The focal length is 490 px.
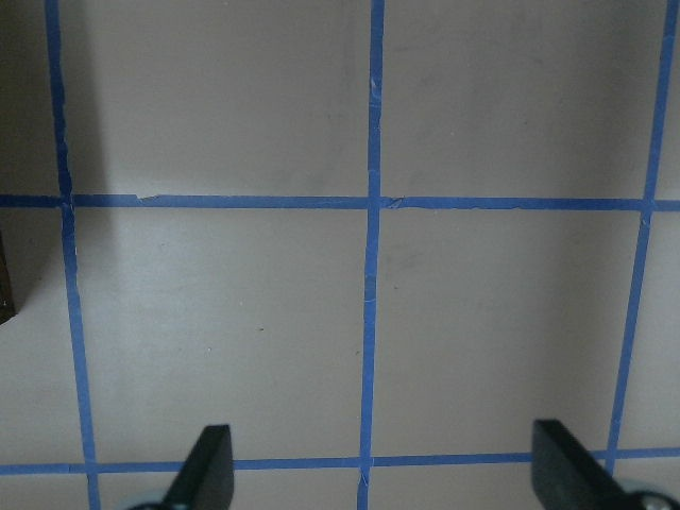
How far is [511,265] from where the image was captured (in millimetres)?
430

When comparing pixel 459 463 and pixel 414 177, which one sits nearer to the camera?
pixel 414 177

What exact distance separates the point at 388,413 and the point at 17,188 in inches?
14.32

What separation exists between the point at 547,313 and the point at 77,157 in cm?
41.6

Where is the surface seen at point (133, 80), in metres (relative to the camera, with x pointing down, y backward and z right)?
(-0.135, -0.381, -0.161)

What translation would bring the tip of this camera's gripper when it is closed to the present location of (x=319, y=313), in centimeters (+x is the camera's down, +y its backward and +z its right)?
(-0.7, -26.8, -3.2)

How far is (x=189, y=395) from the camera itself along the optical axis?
43.5 centimetres

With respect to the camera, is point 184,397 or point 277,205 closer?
point 277,205

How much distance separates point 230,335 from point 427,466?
8.74 inches

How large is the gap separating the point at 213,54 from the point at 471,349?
327mm

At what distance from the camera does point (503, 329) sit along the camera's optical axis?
441mm

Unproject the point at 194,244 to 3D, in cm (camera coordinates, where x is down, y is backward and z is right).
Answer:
(-0.8, -40.9, -12.2)

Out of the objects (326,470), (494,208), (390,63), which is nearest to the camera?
(390,63)

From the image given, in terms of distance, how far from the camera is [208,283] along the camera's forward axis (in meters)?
0.416

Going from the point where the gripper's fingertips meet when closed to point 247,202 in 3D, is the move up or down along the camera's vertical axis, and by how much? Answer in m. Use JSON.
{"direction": "up", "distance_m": 0.101}

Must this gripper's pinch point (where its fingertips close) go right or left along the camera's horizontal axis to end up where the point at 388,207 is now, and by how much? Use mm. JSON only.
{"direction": "right", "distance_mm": 27}

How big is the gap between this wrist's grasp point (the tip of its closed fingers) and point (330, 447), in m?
0.317

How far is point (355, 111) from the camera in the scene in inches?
15.61

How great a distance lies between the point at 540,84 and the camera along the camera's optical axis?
0.401 metres

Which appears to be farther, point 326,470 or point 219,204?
point 326,470

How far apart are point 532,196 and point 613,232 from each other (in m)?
0.081

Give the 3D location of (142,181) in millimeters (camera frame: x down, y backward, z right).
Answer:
(-59, -396, -160)

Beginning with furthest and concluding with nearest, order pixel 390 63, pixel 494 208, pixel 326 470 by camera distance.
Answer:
1. pixel 326 470
2. pixel 494 208
3. pixel 390 63

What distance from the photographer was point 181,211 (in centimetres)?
40.3

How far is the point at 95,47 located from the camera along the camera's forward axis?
375 mm

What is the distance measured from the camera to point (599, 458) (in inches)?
18.62

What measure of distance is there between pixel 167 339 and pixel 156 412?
69 millimetres
